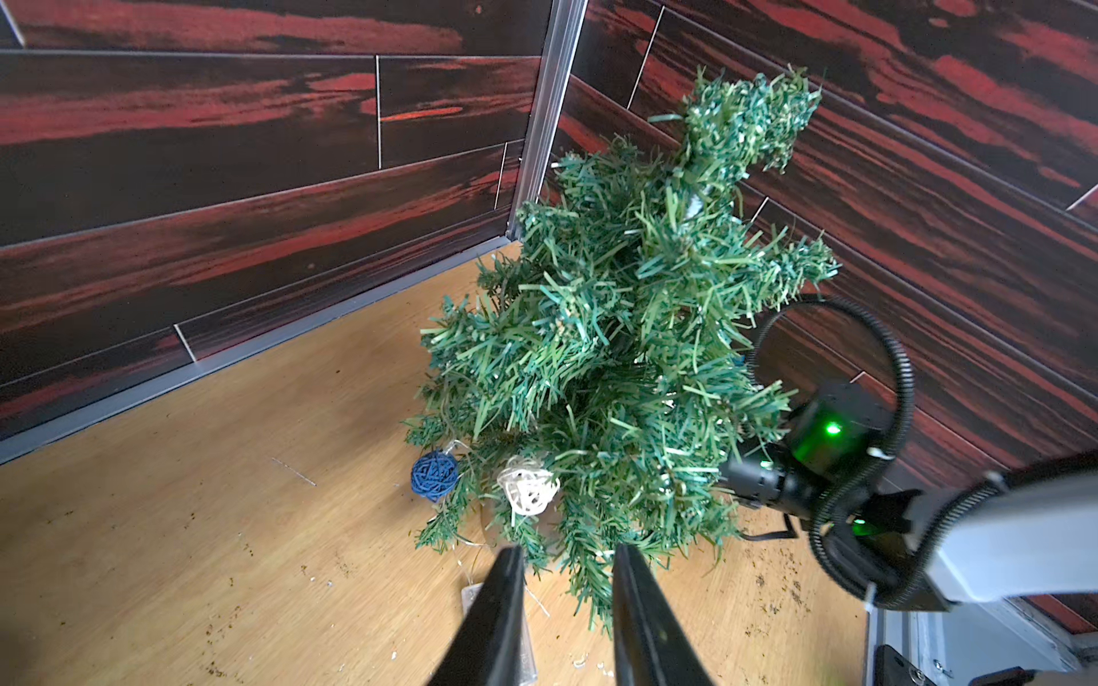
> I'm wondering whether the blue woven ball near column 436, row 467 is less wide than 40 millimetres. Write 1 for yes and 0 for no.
1
